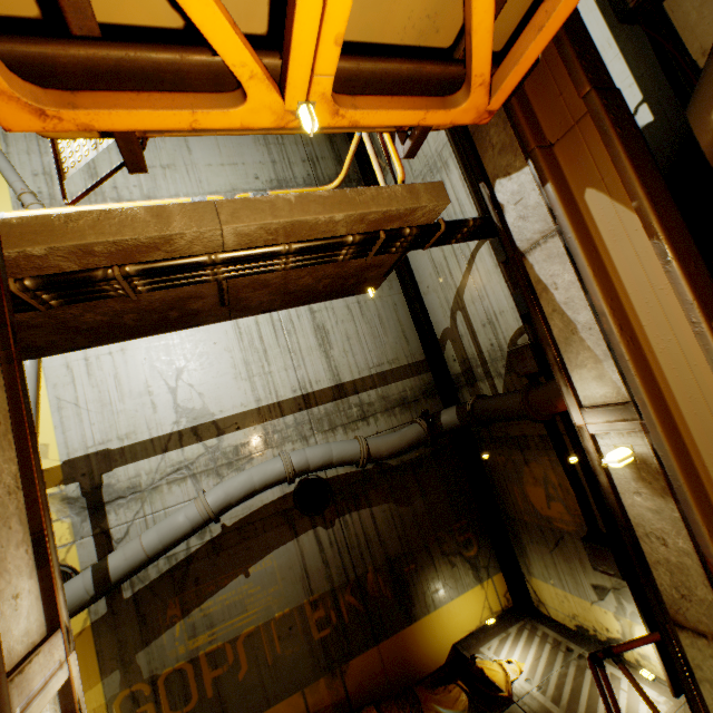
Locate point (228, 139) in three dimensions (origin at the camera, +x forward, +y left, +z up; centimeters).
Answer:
(923, 330, 561)

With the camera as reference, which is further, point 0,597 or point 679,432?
point 679,432

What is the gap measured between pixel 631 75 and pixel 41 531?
6727 mm

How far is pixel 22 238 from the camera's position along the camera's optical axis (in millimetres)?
2139

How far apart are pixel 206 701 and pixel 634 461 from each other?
8.13m

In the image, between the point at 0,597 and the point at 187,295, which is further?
the point at 187,295

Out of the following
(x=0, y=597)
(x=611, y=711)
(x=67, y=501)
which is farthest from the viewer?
(x=67, y=501)

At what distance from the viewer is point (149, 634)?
20.9 ft

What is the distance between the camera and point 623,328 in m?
2.28

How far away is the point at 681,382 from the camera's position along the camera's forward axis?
7.06ft

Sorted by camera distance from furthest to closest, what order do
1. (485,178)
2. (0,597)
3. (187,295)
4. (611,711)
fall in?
(611,711) > (187,295) > (485,178) > (0,597)

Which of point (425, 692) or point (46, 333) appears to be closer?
point (46, 333)

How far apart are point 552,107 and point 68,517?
8.95 meters

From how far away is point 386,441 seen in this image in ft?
23.9

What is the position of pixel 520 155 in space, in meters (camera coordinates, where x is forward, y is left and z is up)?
(2.83, -1.31, 1.60)

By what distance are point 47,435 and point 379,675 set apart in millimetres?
8057

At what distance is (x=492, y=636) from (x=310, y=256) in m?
8.89

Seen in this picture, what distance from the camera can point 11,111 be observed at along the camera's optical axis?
1.35 metres

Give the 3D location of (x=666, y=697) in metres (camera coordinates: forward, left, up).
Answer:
(5.34, -4.65, -5.12)

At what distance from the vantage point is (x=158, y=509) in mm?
6867

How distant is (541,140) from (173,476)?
777 cm

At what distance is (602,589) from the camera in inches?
248

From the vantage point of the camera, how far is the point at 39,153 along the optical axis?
25.5 feet
